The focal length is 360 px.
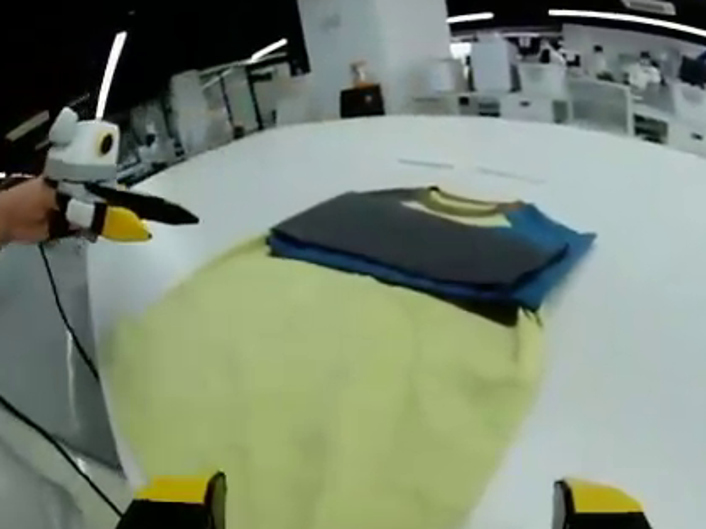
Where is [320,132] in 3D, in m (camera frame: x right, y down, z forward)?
(-0.126, -0.493, 1.270)

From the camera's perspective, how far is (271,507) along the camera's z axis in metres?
0.135

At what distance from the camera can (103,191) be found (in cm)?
30.4

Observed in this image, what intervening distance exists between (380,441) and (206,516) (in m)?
0.106

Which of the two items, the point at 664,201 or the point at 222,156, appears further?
the point at 222,156

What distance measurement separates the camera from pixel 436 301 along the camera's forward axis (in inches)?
9.88

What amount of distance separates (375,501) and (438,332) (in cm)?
11.8

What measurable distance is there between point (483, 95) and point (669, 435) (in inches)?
99.85

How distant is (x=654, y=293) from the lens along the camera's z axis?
0.207 m

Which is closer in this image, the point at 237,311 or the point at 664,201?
the point at 237,311

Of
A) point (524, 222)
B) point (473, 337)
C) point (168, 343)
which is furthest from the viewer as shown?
point (524, 222)

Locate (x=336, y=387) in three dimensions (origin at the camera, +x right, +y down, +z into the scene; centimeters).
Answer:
(-1.0, 7.1, 19.8)

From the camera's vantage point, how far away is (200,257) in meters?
0.424

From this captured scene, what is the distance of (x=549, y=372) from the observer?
17.3 cm

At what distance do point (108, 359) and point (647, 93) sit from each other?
4.034 meters

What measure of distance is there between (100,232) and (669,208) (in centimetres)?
63.8

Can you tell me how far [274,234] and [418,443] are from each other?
0.302 m

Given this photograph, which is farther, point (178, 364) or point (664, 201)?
point (664, 201)

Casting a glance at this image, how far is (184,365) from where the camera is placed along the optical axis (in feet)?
0.802

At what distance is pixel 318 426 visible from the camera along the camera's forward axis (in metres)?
0.175

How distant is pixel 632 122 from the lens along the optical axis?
1.478 metres

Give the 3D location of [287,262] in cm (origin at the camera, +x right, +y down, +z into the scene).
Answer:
(-6.5, -0.2, 35.4)

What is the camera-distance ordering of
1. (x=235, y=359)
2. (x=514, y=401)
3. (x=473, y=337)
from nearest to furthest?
(x=514, y=401), (x=473, y=337), (x=235, y=359)
